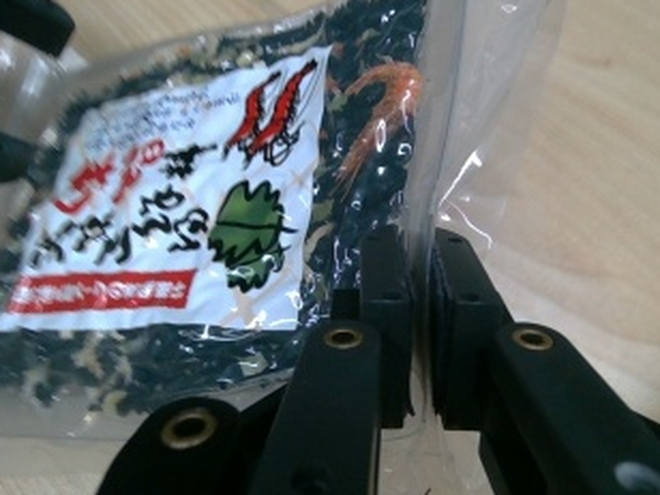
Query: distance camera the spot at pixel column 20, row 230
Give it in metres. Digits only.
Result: 0.186
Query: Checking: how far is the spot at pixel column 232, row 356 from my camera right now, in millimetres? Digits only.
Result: 113
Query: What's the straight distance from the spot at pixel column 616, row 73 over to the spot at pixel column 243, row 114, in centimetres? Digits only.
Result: 18.5
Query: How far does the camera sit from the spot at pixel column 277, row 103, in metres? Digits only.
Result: 0.161
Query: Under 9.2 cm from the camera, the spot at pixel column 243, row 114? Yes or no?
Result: no
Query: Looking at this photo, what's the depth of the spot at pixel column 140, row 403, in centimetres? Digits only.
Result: 11.9
